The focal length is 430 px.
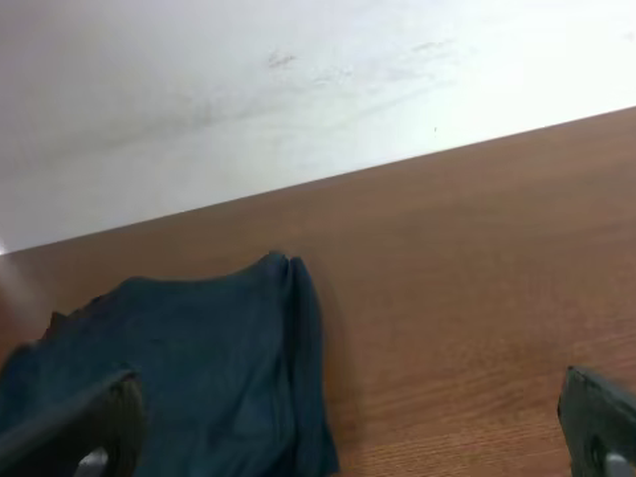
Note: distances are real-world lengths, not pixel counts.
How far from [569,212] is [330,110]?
328mm

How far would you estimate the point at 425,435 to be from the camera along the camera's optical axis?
26.2 cm

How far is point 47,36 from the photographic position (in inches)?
21.59

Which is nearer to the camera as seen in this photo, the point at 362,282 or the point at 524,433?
the point at 524,433

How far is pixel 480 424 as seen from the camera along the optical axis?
257 mm

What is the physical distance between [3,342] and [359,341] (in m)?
0.40

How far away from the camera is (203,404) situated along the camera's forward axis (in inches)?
11.37

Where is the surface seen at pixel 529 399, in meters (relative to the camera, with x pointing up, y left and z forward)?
(-0.102, -0.134, 0.261)

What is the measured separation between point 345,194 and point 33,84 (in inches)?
16.58

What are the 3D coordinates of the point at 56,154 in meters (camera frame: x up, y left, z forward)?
(0.117, 0.361, 0.626)

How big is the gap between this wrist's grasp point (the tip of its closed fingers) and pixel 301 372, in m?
0.22

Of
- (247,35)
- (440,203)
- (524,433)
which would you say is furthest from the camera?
(247,35)

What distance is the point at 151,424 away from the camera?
0.28 metres

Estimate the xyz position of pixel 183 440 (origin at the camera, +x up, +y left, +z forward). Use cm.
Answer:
(-12.3, 8.1, 26.7)

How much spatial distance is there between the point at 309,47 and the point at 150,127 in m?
0.24

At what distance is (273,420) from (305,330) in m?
0.08

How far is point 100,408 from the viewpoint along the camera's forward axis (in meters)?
0.08

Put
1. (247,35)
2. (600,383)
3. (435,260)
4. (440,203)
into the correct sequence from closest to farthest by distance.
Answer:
(600,383), (435,260), (440,203), (247,35)

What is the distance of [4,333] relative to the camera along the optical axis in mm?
507

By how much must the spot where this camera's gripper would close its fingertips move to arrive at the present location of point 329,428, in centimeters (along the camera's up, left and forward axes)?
(-9.2, 0.0, 18.9)

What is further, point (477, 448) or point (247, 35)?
point (247, 35)

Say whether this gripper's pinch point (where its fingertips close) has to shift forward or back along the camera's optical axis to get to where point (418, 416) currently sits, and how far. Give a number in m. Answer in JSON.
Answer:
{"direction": "forward", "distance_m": 0.180}

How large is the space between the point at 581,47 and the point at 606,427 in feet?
2.02

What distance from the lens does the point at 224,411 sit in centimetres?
28.0

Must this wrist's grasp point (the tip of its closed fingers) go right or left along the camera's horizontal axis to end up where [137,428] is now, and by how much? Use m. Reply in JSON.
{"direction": "left", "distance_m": 0.046}

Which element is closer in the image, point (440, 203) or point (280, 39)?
point (440, 203)

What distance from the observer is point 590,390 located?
3.12 inches
